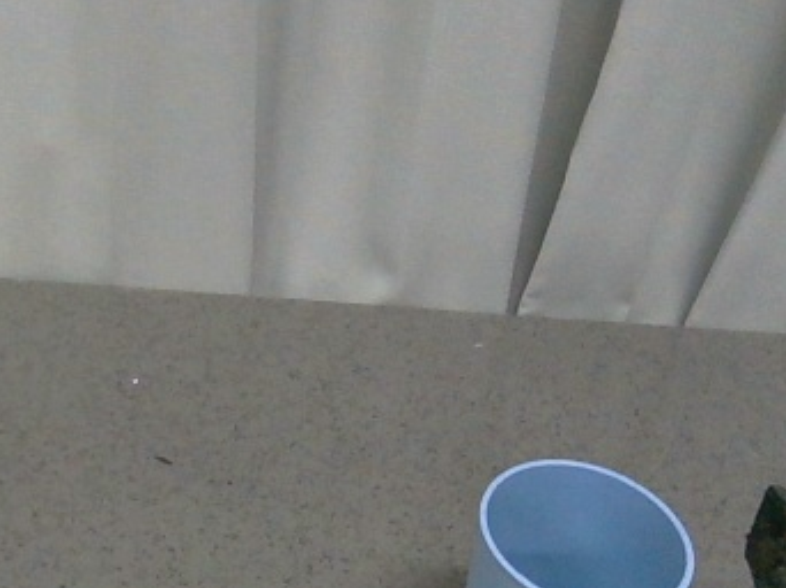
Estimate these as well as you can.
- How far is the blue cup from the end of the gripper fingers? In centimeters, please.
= 31.9
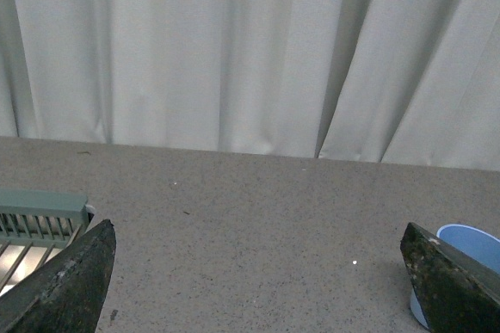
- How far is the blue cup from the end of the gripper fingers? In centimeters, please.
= 39.2
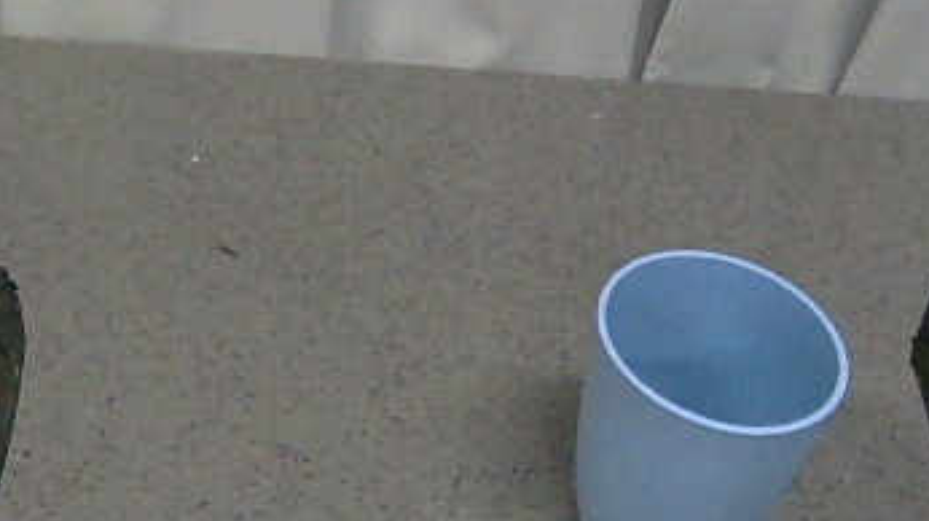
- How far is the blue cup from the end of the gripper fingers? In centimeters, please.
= 31.5
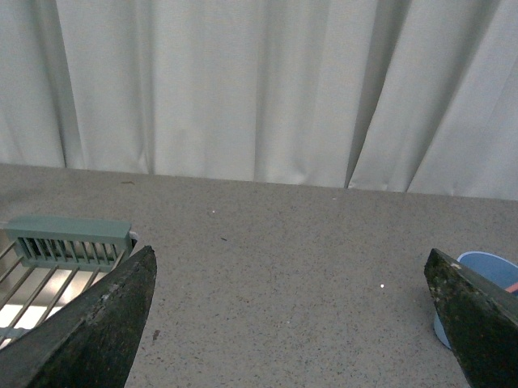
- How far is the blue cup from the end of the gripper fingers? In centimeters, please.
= 39.2
